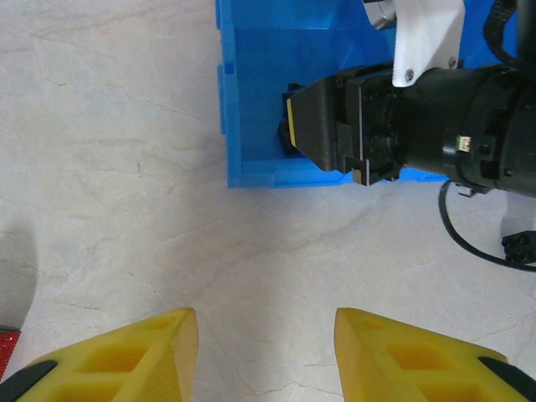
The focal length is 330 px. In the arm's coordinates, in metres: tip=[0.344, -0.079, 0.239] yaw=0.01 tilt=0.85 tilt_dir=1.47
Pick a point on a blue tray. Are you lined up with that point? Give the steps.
Blue tray: at (278, 42)
Where the gripper would land if it went straight down: (236, 334)
Error right in the picture ≈ 0.044 m
Error up in the picture ≈ 0.337 m
Picture right, in the arm's axes = (cos(yaw), sin(yaw)) = (cos(0.01), sin(0.01)) = (1.000, 0.010)
Picture up, in the arm's axes = (-sin(yaw), cos(yaw)) = (-0.010, 1.000)
Move = error right × picture right + error up × picture up = 0.044 × (1.000, 0.010) + 0.337 × (-0.010, 1.000) = (0.041, 0.337) m
New position = tip + move = (0.344, -0.079) + (0.041, 0.337) = (0.385, 0.258) m
Distance to move = √(0.041² + 0.337²) = 0.339 m
Lined up (within 0.02 m)? 0.339 ≥ 0.02, so no
